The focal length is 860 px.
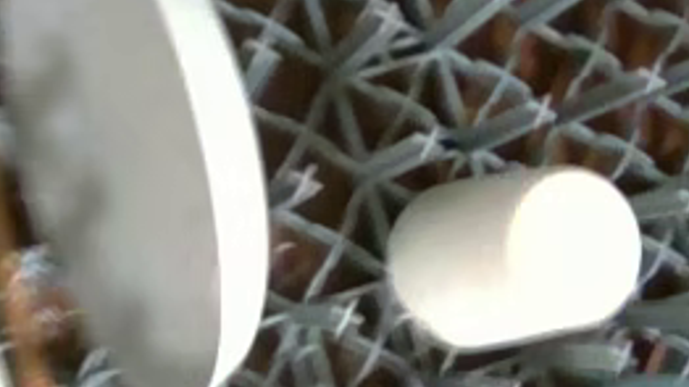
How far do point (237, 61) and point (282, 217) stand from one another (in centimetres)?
7.9

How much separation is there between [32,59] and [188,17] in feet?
0.39

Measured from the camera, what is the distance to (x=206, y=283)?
9.89 inches

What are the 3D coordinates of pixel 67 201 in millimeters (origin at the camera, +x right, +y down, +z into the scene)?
(-115, 3, 344)

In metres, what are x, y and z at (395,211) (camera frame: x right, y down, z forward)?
(0.024, 0.009, 0.423)

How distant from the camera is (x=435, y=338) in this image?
1.265 feet

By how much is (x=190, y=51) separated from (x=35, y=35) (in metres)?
0.12

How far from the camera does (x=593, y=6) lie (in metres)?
0.47

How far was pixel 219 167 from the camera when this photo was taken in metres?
0.23

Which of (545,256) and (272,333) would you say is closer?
(545,256)

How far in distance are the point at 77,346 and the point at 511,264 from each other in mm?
196

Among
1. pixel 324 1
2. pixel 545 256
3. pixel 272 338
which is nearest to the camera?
pixel 545 256

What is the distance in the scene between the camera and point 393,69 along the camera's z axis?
43.4 cm

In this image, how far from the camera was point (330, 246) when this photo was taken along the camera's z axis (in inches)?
16.19

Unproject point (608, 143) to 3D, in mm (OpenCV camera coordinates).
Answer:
(134, -25, 455)

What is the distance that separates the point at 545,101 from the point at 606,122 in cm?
3.5

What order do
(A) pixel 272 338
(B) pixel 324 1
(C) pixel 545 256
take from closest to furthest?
(C) pixel 545 256 < (A) pixel 272 338 < (B) pixel 324 1

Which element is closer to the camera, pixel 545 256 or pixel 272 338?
pixel 545 256

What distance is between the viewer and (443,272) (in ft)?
1.16

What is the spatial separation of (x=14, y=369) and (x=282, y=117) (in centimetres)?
17.2

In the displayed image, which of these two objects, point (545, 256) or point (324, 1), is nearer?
point (545, 256)

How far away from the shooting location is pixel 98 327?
0.33 meters

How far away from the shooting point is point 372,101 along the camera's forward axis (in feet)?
1.41
